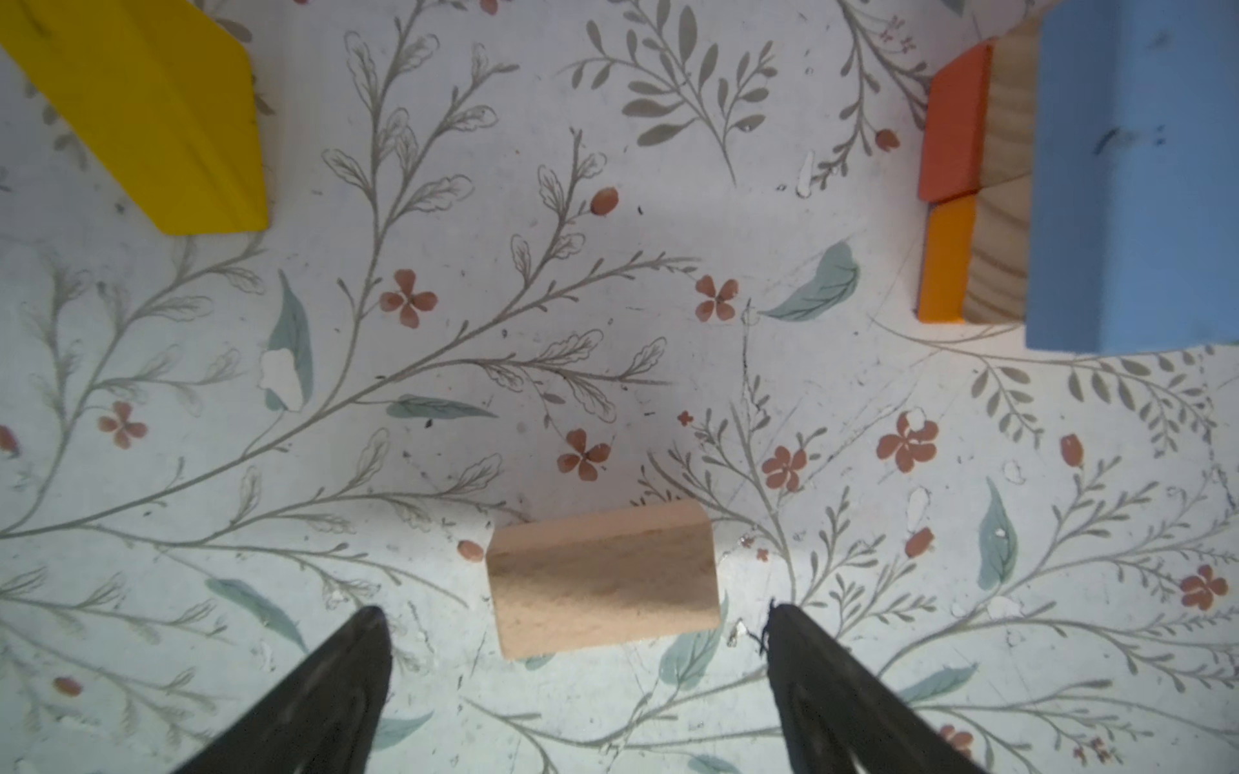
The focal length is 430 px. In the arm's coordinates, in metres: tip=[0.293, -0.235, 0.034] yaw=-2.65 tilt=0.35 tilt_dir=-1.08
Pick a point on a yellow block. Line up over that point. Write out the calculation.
Yellow block: pixel (141, 113)
Spot straight below the gripper: (579, 597)
Error right in the picture: about -0.092 m
Error up in the picture: about 0.104 m
Picture right, in the arm's axes = (cos(yaw), sin(yaw)) = (cos(-2.65), sin(-2.65)) = (-0.882, -0.472)
Picture up, in the arm's axes = (-sin(yaw), cos(yaw)) = (0.472, -0.882)
Move = error right * picture right + error up * picture up = -0.092 * (-0.882, -0.472) + 0.104 * (0.472, -0.882) = (0.130, -0.048) m
New position = tip + move = (0.293, -0.235) + (0.130, -0.048) = (0.423, -0.283) m
Distance to move = sqrt(0.130^2 + (-0.048)^2) = 0.139 m
Lined up already (within 0.02 m)? 0.139 >= 0.02, so no
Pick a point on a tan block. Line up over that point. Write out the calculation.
Tan block: pixel (601, 582)
Spot straight below the gripper: (579, 597)
Error right in the picture: about 0.005 m
Error up in the picture: about 0.004 m
Picture right, in the arm's axes = (cos(yaw), sin(yaw)) = (cos(-2.65), sin(-2.65)) = (-0.882, -0.472)
Picture up, in the arm's axes = (-sin(yaw), cos(yaw)) = (0.472, -0.882)
Move = error right * picture right + error up * picture up = 0.005 * (-0.882, -0.472) + 0.004 * (0.472, -0.882) = (-0.003, -0.006) m
New position = tip + move = (0.293, -0.235) + (-0.003, -0.006) = (0.290, -0.241) m
Distance to move = sqrt((-0.003)^2 + (-0.006)^2) = 0.007 m
Lined up already (within 0.02 m)? 0.007 < 0.02, so yes
